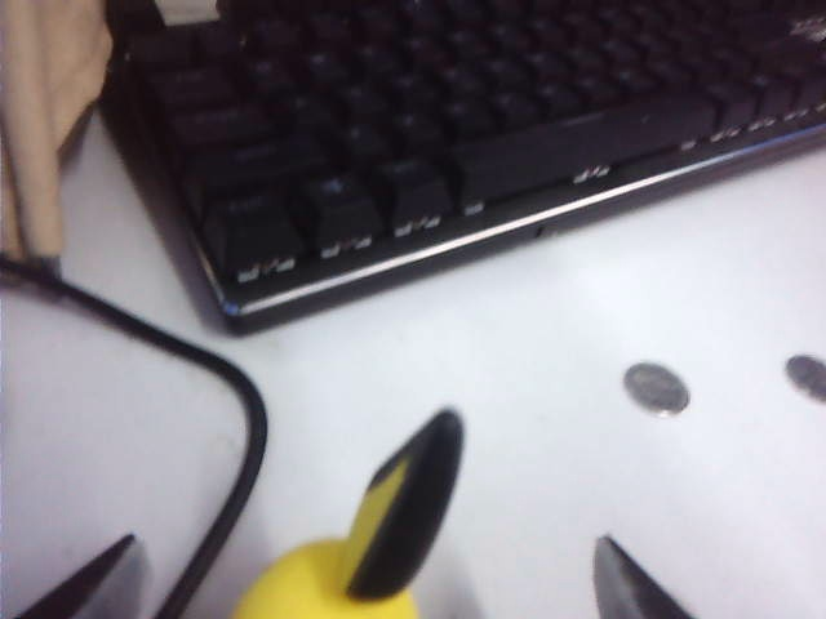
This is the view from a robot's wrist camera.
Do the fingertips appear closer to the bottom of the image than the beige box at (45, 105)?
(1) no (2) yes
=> 2
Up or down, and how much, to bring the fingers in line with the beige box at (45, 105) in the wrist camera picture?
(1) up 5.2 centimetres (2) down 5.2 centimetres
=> 1
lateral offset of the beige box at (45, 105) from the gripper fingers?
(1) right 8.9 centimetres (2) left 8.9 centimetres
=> 2
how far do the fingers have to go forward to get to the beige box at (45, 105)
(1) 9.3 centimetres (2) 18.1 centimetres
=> 1
